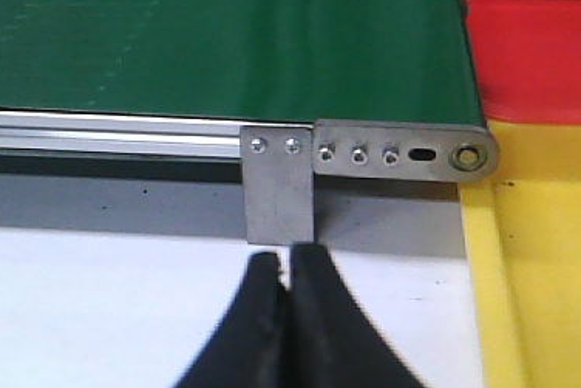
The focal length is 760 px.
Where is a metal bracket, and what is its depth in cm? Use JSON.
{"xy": [277, 155], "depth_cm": 34.5}
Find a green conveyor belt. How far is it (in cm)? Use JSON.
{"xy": [181, 51], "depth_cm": 40.3}
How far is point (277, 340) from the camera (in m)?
0.086
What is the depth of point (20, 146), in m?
0.361
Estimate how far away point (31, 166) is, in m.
0.439
